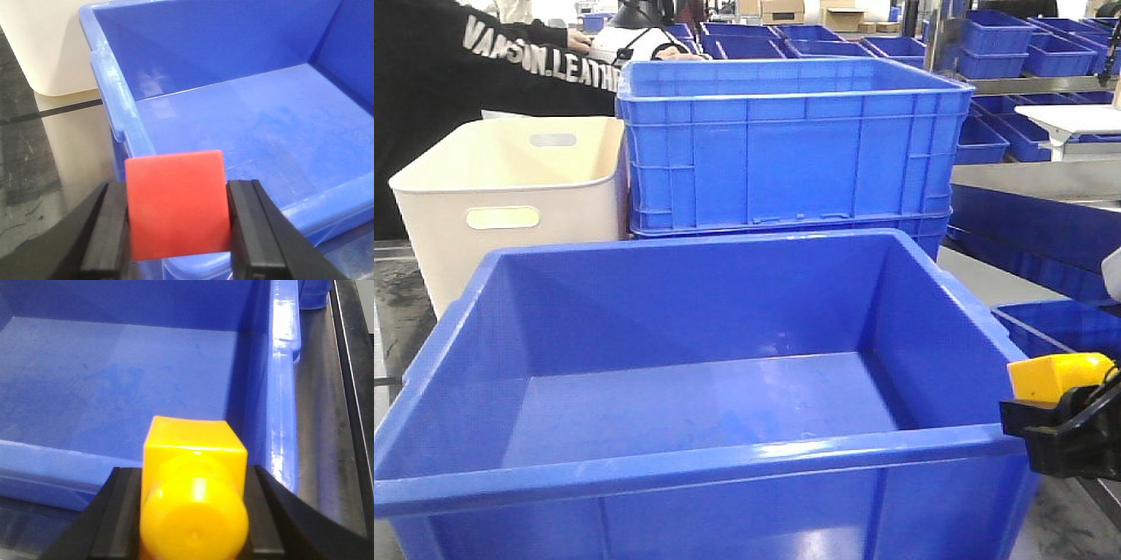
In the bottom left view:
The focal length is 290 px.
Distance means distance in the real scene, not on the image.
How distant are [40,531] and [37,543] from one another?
0.012 meters

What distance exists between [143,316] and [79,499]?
0.330 m

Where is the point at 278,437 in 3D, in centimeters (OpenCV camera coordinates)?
(5.3, 1.5, 16.7)

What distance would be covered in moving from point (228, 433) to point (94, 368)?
384 millimetres

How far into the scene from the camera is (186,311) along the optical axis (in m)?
0.459

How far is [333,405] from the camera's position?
380 mm

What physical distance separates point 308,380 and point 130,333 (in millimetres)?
292

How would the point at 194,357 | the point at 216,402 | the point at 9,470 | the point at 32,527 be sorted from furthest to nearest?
the point at 194,357 > the point at 216,402 > the point at 32,527 > the point at 9,470

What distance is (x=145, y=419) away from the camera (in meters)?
0.384

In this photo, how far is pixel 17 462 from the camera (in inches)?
6.56

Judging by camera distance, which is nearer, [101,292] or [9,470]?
[9,470]

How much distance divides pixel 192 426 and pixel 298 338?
5.70 inches

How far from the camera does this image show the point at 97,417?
1.287 ft

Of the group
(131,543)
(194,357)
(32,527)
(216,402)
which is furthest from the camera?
(194,357)

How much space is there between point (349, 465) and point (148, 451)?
1.025ft

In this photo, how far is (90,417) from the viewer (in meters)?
0.393

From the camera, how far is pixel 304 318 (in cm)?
49.7

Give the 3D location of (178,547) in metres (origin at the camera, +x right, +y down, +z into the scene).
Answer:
(-0.002, 0.035, 0.075)

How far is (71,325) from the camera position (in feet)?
1.691

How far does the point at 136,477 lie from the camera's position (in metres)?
0.102

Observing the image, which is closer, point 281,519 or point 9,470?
point 281,519

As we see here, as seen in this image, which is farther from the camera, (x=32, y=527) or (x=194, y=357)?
(x=194, y=357)

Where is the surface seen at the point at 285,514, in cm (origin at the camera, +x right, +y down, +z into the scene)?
(2.6, 2.7, 7.7)
